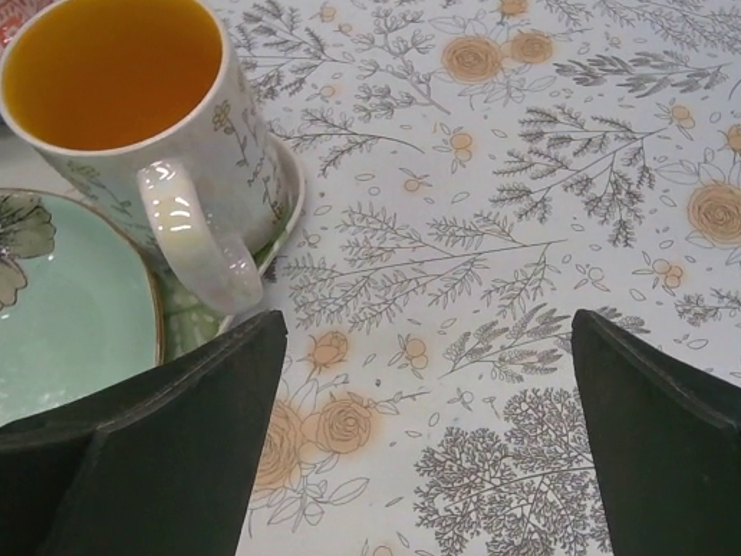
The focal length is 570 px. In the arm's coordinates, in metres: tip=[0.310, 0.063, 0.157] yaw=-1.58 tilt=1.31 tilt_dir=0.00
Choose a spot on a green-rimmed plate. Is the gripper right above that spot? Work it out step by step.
Green-rimmed plate: pixel (65, 305)
Going straight down, the gripper lands at: (440, 416)
Error right in the image ≈ -0.194 m
Error up in the image ≈ 0.053 m
Image right, in the arm's axes = (cos(yaw), sin(yaw)) = (cos(-1.58), sin(-1.58)) = (-0.009, -1.000)
Image up, in the arm's axes = (-sin(yaw), cos(yaw)) = (1.000, -0.009)
Move = error right * image right + error up * image up = -0.194 * (-0.009, -1.000) + 0.053 * (1.000, -0.009) = (0.055, 0.194) m
Goal = tip + move = (0.310, 0.063) + (0.055, 0.194) = (0.365, 0.257) m
Distance to move = sqrt(0.055^2 + 0.194^2) = 0.202 m
Lined up (within 0.02 m)? 0.202 >= 0.02, so no
